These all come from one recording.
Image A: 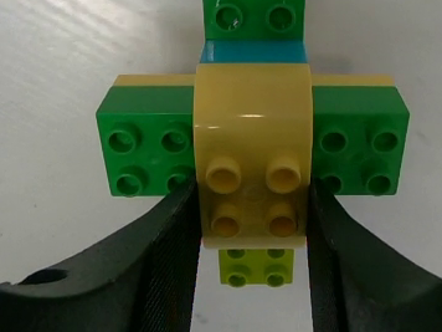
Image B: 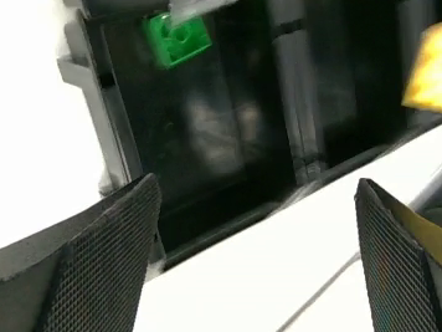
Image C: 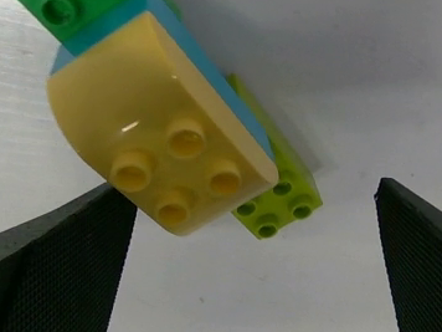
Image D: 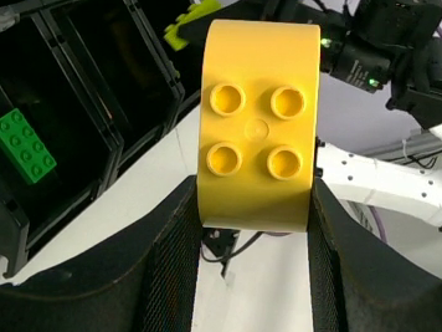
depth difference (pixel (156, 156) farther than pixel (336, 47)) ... 16.8cm
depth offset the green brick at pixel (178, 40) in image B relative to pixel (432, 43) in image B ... 15.1cm
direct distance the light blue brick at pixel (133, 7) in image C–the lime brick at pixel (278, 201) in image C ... 9.6cm
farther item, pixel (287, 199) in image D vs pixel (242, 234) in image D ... pixel (242, 234) in image D
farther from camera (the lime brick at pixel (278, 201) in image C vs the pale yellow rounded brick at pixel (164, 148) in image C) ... the lime brick
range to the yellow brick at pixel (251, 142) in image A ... 12.8cm
